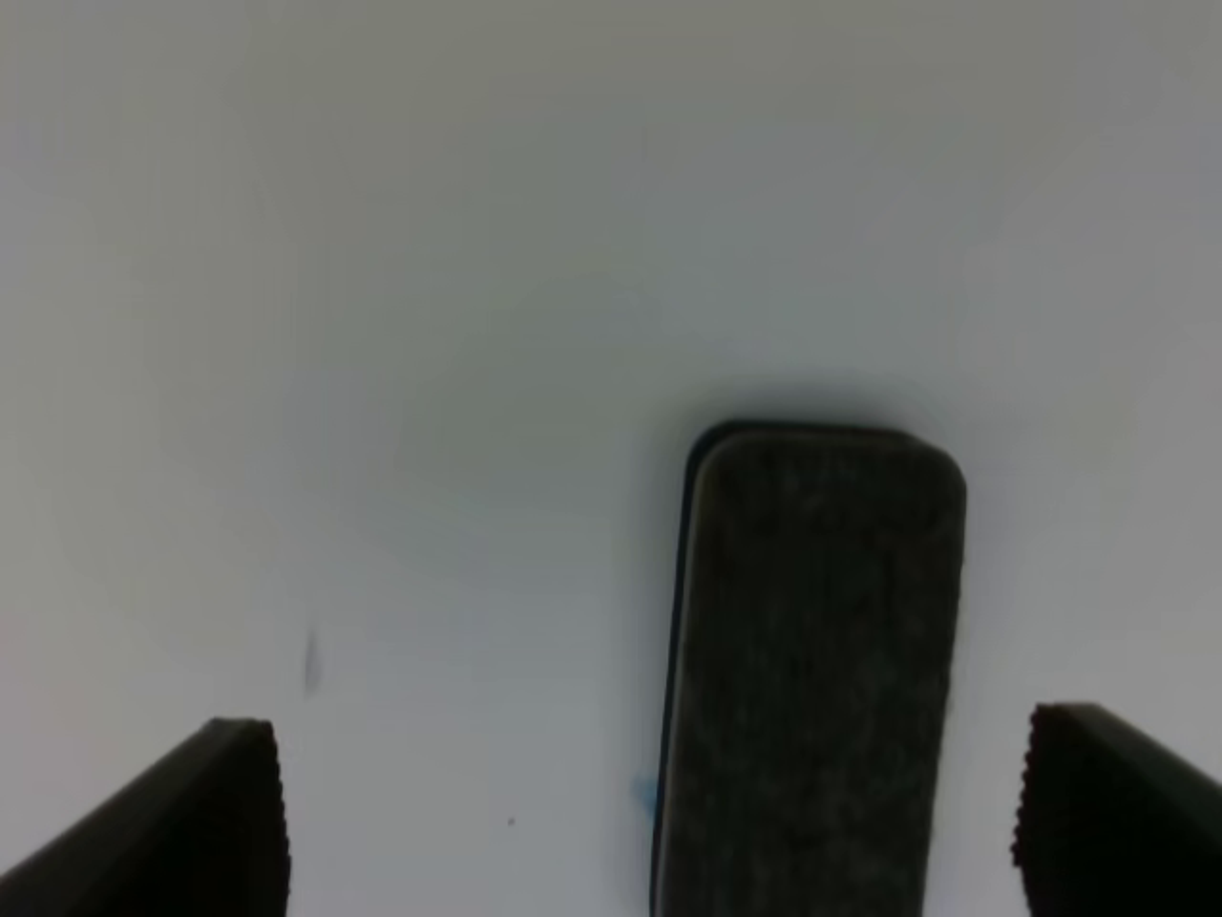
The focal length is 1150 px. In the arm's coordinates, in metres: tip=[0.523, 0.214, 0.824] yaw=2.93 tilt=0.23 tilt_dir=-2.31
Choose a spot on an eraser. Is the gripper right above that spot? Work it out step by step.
Eraser: pixel (814, 660)
Where the gripper would land: (576, 518)
Gap right in the picture ≈ 0.042 m
Gap up in the picture ≈ -0.023 m
Picture right, in the arm's axes = (cos(yaw), sin(yaw)) = (cos(2.93), sin(2.93)) = (-0.978, 0.210)
Picture up, in the arm's axes = (-sin(yaw), cos(yaw)) = (-0.210, -0.978)
Move = gap right × picture right + gap up × picture up = 0.042 × (-0.978, 0.210) + (-0.023) × (-0.210, -0.978) = (-0.036, 0.031) m
Goal = tip + move = (0.523, 0.214) + (-0.036, 0.031) = (0.487, 0.245) m
Distance to move = √((-0.036)² + 0.031²) = 0.048 m
Lined up (within 0.02 m)? 0.048 ≥ 0.02, so no
